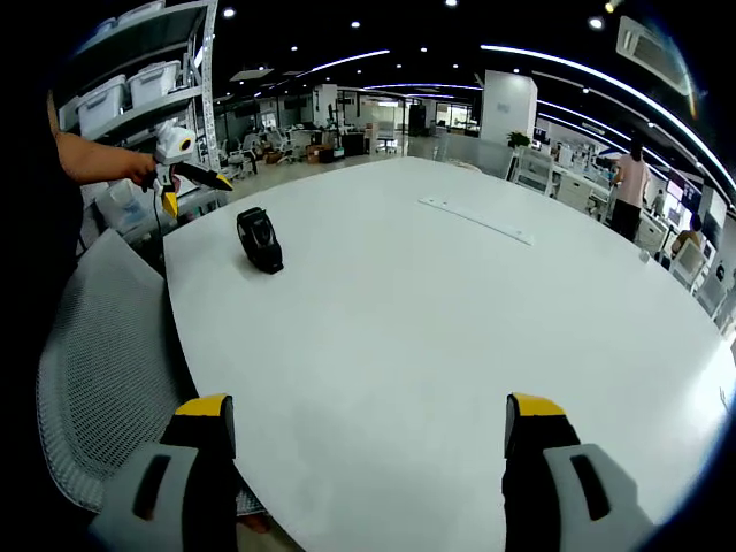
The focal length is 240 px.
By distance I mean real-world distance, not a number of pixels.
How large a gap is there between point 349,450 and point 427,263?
28.4cm

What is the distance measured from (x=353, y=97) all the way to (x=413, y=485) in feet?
22.762

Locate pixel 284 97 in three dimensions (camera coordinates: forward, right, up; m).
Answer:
(4.650, -2.287, 4.916)

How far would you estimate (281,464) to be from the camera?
151 millimetres

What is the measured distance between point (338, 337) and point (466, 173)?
3.160ft

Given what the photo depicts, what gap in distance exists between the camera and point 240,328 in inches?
10.42

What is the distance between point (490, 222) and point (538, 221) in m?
0.198

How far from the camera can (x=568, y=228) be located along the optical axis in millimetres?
542

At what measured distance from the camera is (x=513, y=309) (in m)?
0.291

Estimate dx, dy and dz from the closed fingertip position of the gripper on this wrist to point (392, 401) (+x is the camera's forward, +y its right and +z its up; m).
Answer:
(0.077, 0.015, -0.044)

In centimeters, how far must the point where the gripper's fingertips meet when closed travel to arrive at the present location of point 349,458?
8.9

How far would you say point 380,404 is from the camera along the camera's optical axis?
0.658 ft

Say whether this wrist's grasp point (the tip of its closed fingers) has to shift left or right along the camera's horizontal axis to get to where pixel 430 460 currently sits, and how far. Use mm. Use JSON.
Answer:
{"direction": "right", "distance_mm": 44}

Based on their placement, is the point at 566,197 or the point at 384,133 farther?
the point at 384,133

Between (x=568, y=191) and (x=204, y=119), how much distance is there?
3415 mm

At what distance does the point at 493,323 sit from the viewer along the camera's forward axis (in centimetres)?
27.3

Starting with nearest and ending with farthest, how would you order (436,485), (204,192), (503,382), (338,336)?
(436,485)
(503,382)
(338,336)
(204,192)

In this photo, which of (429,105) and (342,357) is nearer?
(342,357)

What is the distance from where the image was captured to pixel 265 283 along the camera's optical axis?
1.089 ft

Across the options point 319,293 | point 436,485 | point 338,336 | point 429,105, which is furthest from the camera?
point 429,105

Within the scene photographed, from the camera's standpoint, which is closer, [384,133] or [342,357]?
[342,357]

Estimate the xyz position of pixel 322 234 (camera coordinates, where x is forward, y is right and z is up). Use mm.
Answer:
(444, -93, 96)

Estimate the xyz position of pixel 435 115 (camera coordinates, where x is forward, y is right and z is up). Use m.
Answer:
(5.036, 1.634, 4.390)

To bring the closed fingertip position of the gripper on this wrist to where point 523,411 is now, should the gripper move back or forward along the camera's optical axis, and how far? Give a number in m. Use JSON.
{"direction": "back", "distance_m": 0.061}

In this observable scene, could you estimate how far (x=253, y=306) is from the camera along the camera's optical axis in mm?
295

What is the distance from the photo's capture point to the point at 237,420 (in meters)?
0.177

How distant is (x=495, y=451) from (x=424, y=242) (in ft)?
1.140
